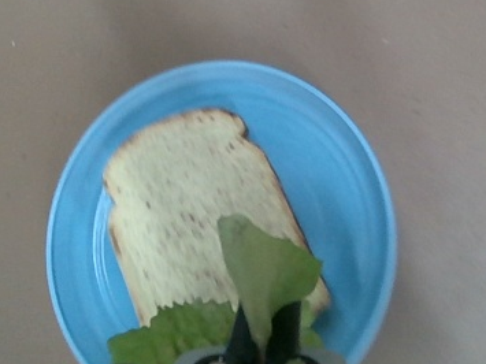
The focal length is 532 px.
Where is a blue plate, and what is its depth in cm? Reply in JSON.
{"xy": [345, 163], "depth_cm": 28.6}
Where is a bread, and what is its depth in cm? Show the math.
Position in the image: (188, 204)
Edges: (113, 246), (278, 180)
Size in the image = √((278 − 113)² + (246 − 180)²) = 178 px
True size ≈ 9.9 cm
Depth = focal length × true size / size in the image = 532 × 9.9 / 178 = 29.6 cm
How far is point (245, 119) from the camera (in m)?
0.30
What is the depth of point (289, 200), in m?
0.29
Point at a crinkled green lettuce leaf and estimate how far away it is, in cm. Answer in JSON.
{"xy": [270, 266], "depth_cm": 15.7}
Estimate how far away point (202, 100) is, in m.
0.31
